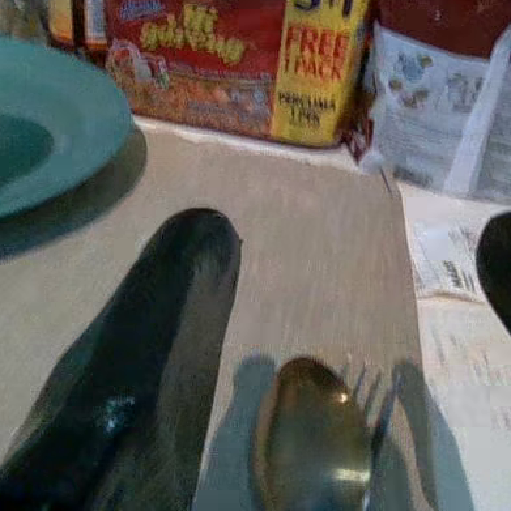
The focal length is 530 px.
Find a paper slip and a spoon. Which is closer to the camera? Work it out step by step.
Paper slip: pixel (467, 315), depth ≈ 25.4 cm
Spoon: pixel (309, 448), depth ≈ 17.0 cm
Comparison: 17.0 < 25.4
Closer to the camera: spoon
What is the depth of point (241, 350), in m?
0.212
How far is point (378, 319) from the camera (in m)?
0.241
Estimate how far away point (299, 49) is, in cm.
34.0
